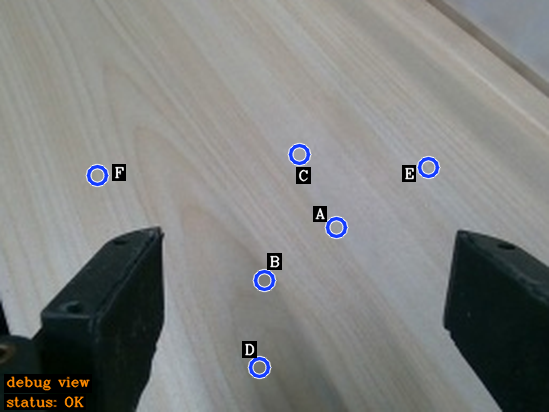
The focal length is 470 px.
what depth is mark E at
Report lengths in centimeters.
15.6
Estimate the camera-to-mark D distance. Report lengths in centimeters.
13.1
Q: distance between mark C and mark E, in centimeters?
4.3
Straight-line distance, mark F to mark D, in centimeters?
9.3
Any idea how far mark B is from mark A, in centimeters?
2.9
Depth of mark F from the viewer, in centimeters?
17.1
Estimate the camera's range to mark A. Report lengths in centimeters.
14.9
